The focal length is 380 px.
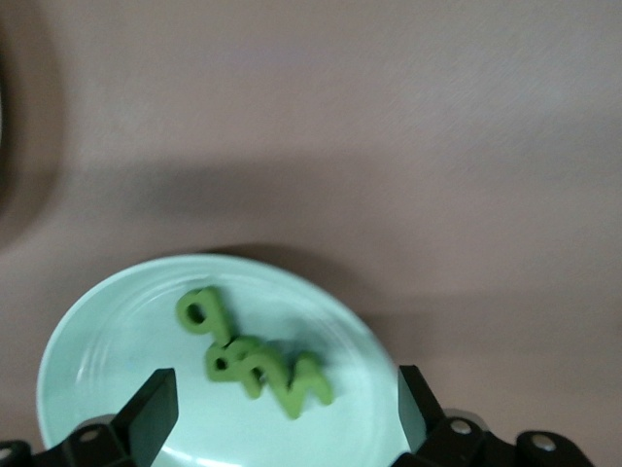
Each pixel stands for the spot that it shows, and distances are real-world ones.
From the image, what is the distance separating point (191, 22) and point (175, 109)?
0.134 feet

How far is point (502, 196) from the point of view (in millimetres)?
183

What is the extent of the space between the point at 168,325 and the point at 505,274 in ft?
0.599

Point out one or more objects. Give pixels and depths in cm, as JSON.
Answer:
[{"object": "green letters", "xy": [254, 362], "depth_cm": 19.8}]

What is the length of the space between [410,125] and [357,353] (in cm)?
11.8

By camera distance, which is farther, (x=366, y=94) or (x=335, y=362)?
(x=335, y=362)

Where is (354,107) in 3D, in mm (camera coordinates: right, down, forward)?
(20, -61, 179)

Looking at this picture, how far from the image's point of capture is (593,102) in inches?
6.68

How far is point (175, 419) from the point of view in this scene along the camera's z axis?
5.82 inches

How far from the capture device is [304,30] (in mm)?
173

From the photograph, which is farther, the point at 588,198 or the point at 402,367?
the point at 588,198

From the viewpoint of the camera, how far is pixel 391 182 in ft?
0.611

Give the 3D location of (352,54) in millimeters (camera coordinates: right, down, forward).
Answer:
(18, -84, 174)

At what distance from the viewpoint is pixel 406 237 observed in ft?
0.630

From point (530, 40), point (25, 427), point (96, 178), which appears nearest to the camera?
point (530, 40)

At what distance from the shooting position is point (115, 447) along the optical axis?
0.098m

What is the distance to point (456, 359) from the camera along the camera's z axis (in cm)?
20.6
